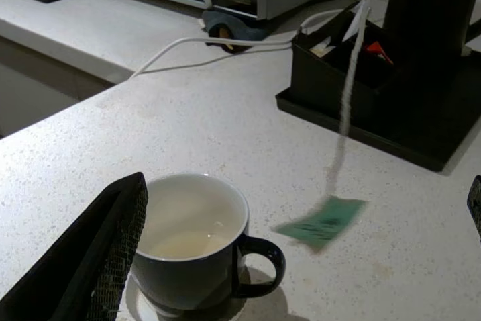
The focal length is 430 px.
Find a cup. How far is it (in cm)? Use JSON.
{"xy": [196, 244], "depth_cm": 29.6}
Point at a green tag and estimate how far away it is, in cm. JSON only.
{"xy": [321, 225], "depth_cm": 44.4}
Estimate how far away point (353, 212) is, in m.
0.461
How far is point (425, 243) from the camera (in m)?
0.431
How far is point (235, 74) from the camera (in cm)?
67.3
